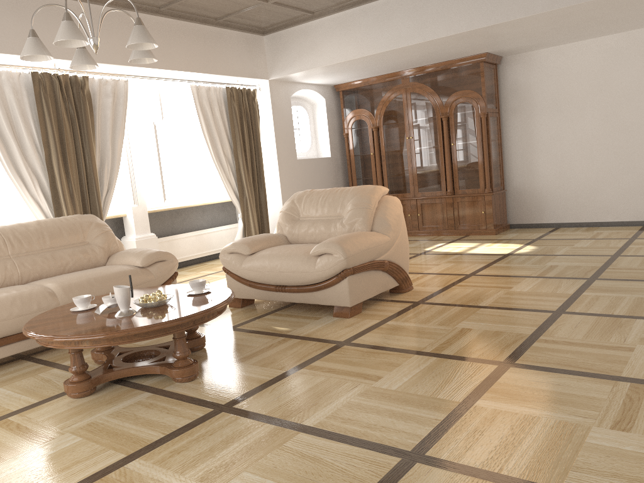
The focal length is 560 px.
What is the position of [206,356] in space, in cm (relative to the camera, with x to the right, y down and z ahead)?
(-71, 71, 344)

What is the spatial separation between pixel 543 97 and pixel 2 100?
6134 mm

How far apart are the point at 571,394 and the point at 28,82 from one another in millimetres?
5016

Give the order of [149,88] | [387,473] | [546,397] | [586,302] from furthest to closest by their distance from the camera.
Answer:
1. [149,88]
2. [586,302]
3. [546,397]
4. [387,473]

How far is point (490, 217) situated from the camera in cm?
724

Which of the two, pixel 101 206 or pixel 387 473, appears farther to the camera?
pixel 101 206

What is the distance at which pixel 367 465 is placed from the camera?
78.5 inches

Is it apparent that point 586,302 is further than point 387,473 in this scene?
Yes

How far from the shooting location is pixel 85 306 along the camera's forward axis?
3271 millimetres

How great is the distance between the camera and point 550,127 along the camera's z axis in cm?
720

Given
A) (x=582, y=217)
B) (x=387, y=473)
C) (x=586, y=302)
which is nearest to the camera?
(x=387, y=473)

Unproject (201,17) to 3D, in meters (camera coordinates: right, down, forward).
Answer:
(-1.35, -2.51, 6.24)

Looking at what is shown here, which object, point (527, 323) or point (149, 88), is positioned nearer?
point (527, 323)

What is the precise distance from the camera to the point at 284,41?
23.1 ft

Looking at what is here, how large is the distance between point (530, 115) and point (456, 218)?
165 centimetres

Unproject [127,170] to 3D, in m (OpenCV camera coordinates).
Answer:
(-2.11, -0.77, 6.05)

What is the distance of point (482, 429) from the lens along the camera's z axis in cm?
217

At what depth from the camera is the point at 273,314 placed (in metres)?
4.31

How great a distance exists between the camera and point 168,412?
2.64 meters

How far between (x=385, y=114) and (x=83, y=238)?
4.76 m

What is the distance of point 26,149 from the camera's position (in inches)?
198

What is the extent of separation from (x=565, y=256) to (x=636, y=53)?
2910 mm

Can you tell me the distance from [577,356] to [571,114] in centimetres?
509
